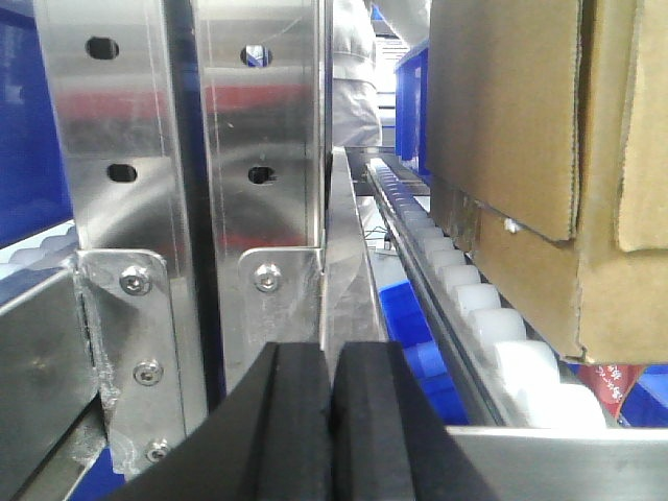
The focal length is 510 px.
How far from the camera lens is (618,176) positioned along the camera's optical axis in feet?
0.622

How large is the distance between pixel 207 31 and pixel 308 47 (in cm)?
4.0

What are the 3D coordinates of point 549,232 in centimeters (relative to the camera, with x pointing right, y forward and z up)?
(9.8, 22.4, -0.2)

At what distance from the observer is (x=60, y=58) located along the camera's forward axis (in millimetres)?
205

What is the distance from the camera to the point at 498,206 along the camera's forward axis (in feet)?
0.950

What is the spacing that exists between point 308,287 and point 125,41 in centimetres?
12.9

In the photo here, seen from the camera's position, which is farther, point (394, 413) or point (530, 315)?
point (530, 315)

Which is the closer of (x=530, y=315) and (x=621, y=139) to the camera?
(x=621, y=139)

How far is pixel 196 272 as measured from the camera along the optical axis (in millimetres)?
243

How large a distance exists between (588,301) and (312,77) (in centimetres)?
14.4

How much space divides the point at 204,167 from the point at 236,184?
0.059 feet

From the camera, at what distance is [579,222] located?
20.6 centimetres

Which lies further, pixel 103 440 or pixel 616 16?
pixel 103 440

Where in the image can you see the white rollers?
[492,325]

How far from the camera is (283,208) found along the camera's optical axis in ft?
0.756

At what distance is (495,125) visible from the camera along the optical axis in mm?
288

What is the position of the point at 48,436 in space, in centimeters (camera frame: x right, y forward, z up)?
(-11.9, 22.7, -9.2)

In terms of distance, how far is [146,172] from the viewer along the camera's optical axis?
0.221 meters
